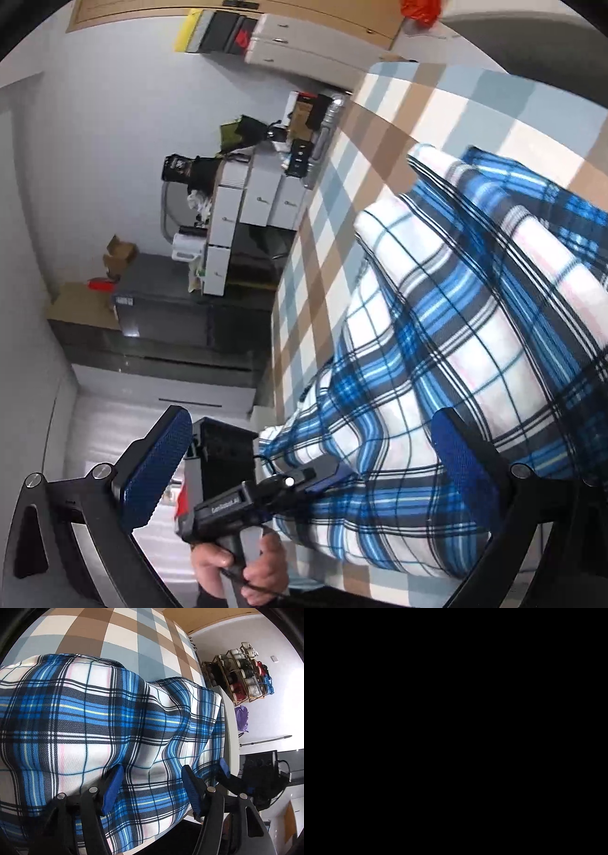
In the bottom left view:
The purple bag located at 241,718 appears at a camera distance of 906 millimeters.
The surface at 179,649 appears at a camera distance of 236 millimeters.
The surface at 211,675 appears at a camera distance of 1075 millimeters.
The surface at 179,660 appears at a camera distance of 223 millimeters.
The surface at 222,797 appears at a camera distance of 61 millimeters.
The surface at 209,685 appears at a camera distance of 1124 millimeters.
